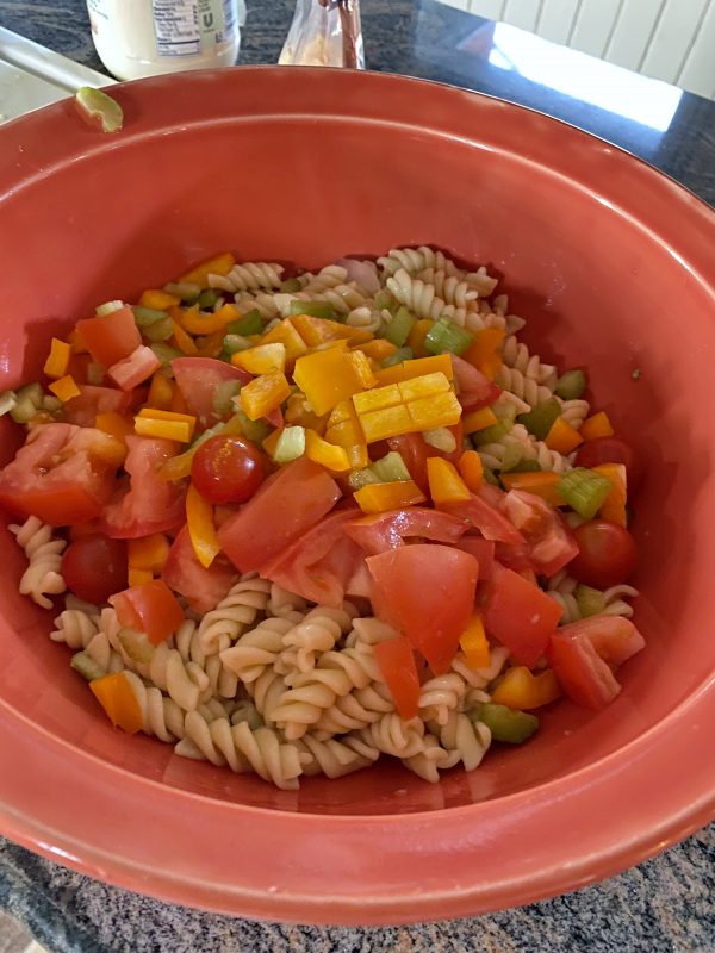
The chopped tomato at (278, 514) has a depth from the camera of 16.3 in.
The distance between the lens and pixel (551, 332) is 19.5 in.
The camera is separated from the green vegetable piece at (508, 723) by 15.5 in.
The depth of the orange bell pepper piece at (526, 689) is 15.8 in.
The distance separating the orange bell pepper piece at (526, 689) and the yellow bell pepper piece at (201, 528) is roughly 4.7 in.
